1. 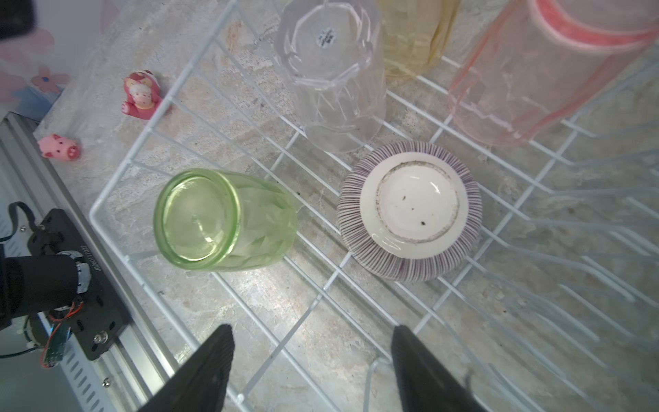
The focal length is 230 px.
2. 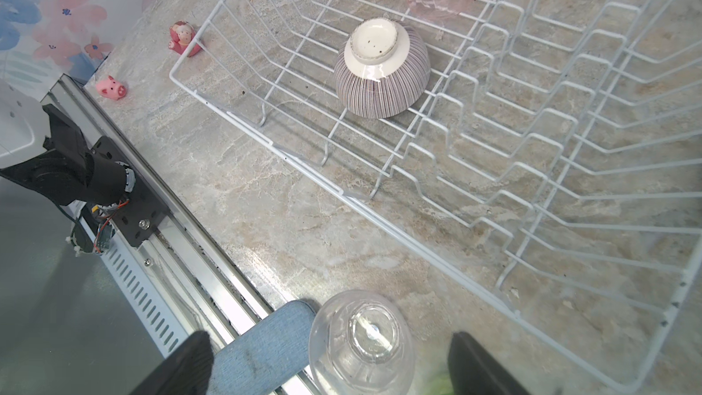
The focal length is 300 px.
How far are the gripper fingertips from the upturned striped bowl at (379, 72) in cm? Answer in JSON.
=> {"result_cm": 26.4}
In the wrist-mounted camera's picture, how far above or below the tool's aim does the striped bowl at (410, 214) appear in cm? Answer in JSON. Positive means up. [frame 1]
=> {"up_cm": 1.5}
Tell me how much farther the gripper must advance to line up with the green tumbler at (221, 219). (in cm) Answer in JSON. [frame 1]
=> {"result_cm": 6.4}
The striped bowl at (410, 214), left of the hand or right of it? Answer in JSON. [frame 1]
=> {"result": "right"}
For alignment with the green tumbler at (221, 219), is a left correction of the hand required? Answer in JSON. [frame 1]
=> {"result": true}
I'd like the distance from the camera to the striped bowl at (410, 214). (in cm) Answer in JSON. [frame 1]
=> {"result_cm": 15.1}
